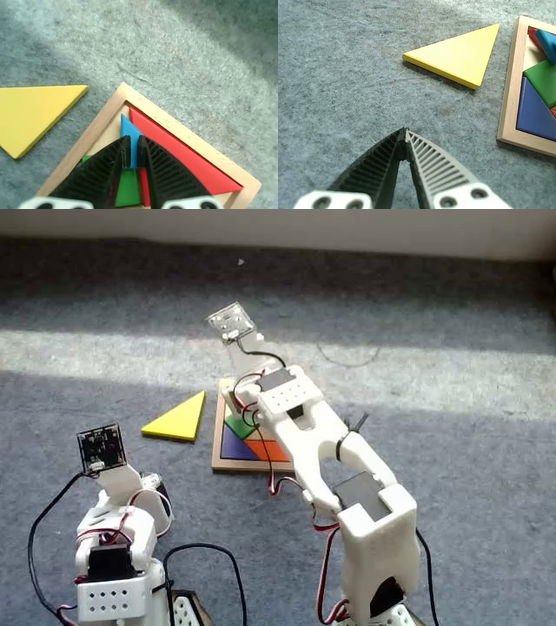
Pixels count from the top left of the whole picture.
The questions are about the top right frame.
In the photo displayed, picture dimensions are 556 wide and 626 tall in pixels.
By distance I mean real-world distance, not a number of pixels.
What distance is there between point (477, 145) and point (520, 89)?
5.9cm

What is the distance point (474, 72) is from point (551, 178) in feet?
0.34

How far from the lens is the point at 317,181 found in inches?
5.40

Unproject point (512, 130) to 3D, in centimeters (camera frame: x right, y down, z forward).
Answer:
(7.4, 2.0, 15.4)

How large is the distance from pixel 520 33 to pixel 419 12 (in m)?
0.09

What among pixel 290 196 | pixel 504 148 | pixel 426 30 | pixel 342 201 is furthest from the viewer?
pixel 426 30

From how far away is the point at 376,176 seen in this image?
0.299ft

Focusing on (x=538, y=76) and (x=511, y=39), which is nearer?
(x=538, y=76)

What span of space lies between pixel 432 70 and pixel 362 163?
97mm

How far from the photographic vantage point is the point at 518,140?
0.15 metres

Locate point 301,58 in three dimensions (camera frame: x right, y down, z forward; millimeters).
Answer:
(-92, -37, 161)

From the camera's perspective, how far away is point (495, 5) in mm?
198

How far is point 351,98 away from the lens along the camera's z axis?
6.13 inches

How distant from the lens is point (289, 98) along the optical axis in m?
0.15

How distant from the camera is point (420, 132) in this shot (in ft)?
0.51

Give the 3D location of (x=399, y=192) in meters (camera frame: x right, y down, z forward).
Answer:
(-0.012, 0.062, 0.141)

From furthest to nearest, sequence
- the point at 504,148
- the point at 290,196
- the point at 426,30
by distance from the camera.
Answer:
the point at 426,30, the point at 504,148, the point at 290,196

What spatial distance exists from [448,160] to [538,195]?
10.3 centimetres

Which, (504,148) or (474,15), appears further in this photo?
(474,15)

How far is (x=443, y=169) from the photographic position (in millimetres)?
93

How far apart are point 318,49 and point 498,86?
6.11 inches

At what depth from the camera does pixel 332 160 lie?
14.2 centimetres

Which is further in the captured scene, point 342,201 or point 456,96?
point 456,96
